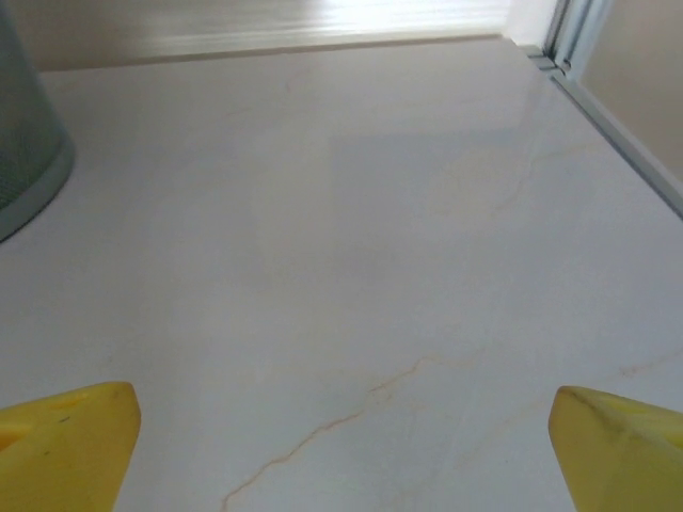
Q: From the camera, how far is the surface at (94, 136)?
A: The surface at (94, 136) has a depth from the camera of 33.9cm.
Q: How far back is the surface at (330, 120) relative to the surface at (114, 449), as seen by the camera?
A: In this image, the surface at (330, 120) is behind the surface at (114, 449) by roughly 26.2cm.
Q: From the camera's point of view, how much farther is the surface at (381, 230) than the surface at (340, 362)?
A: The surface at (381, 230) is farther from the camera than the surface at (340, 362) by 5.8cm.
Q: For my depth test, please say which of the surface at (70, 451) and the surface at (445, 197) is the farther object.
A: Comparing the surface at (70, 451) with the surface at (445, 197), the object at greater depth is the surface at (445, 197).
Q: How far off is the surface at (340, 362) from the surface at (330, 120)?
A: The straight-line distance between the surface at (330, 120) and the surface at (340, 362) is 22.1cm.
